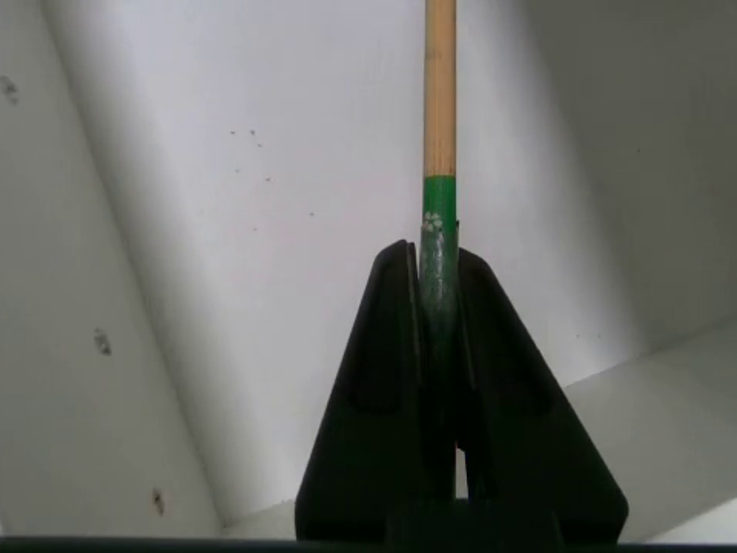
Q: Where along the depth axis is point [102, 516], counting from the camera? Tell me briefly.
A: Depth: 15.6 cm.
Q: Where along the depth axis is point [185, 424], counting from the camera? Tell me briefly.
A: Depth: 24.5 cm.
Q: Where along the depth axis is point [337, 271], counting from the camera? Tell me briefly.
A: Depth: 26.3 cm.
